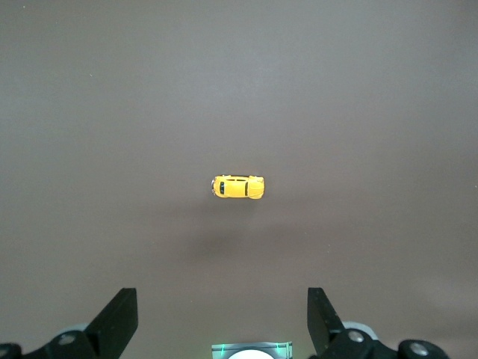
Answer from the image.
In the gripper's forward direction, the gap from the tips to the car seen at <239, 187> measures 43.1 cm.
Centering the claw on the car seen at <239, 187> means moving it 0.6 cm to the right and 1.5 cm up.
